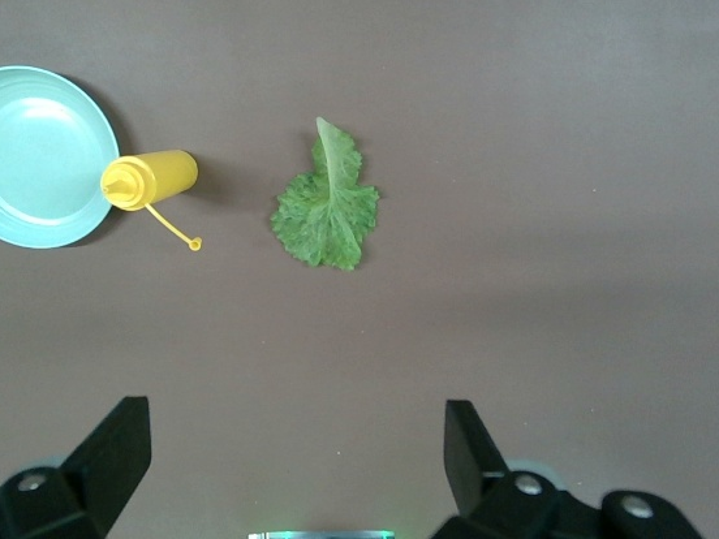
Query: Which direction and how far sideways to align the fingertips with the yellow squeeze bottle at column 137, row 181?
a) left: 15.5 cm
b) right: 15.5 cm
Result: a) left: 15.5 cm
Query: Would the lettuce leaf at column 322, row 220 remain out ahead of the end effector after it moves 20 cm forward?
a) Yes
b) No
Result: a) Yes
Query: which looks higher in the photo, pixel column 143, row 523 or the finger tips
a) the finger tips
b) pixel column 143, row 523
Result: a) the finger tips
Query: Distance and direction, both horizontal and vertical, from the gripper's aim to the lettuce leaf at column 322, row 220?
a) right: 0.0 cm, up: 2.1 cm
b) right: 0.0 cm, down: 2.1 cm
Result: a) right: 0.0 cm, up: 2.1 cm
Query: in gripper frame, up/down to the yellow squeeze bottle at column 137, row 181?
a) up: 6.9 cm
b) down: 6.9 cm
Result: a) up: 6.9 cm
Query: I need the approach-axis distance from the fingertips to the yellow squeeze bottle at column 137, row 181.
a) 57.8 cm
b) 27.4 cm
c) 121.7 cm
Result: b) 27.4 cm
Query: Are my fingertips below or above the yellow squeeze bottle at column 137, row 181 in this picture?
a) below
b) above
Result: a) below
